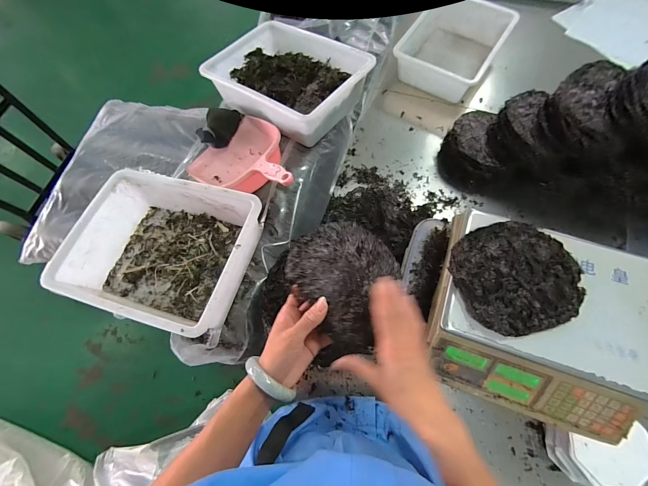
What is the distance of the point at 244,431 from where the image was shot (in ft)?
1.12

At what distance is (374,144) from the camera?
0.93m

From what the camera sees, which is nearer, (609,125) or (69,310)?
(609,125)

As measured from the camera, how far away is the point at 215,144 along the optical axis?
0.75m

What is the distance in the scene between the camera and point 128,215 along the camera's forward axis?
2.245 feet

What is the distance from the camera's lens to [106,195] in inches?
25.00

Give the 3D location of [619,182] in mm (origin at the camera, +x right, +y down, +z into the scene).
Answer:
(742, -151, 751)

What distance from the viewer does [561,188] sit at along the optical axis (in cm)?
81.3

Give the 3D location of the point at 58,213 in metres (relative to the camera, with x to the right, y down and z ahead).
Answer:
(-1.058, -0.119, 1.191)

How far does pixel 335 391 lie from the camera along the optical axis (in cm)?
69.6

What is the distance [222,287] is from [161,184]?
0.31 metres

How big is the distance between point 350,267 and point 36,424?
164.7 centimetres

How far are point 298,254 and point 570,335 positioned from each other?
17.40 inches

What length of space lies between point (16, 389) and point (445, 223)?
186.6cm

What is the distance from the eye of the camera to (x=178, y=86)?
68.94 inches

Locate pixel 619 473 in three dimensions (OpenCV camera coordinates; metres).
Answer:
(0.553, 0.432, 0.561)

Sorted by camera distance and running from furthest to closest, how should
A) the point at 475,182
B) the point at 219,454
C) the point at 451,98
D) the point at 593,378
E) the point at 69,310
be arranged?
the point at 69,310, the point at 451,98, the point at 475,182, the point at 593,378, the point at 219,454

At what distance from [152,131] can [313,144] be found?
1036 millimetres

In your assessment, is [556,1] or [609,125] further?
[556,1]

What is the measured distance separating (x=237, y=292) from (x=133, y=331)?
107.4cm

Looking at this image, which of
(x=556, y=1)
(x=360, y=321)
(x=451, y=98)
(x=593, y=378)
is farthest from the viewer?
(x=556, y=1)

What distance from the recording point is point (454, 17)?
103.9 centimetres

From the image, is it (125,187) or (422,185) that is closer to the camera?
(125,187)
